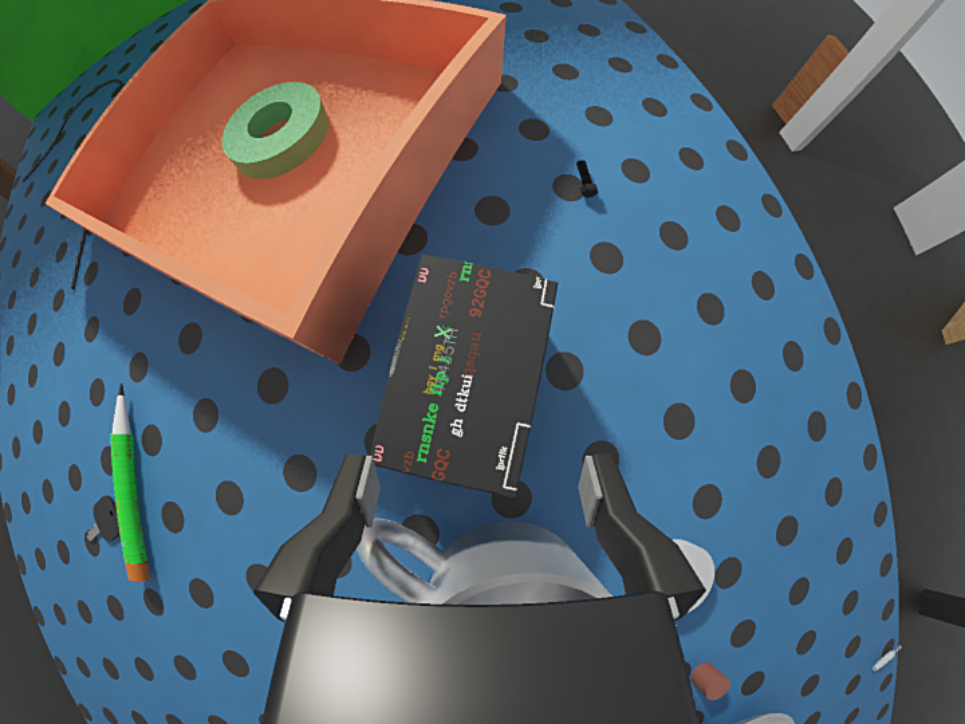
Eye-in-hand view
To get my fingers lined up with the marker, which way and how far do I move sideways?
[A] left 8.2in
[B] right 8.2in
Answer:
[A] left 8.2in
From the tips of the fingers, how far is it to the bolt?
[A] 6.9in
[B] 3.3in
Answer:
[A] 6.9in
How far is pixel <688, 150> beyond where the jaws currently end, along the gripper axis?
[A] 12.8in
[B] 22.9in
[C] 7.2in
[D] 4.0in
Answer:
[C] 7.2in
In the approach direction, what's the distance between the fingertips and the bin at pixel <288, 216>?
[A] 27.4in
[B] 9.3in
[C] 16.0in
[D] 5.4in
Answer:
[D] 5.4in
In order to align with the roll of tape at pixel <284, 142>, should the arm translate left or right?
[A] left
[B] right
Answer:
[A] left
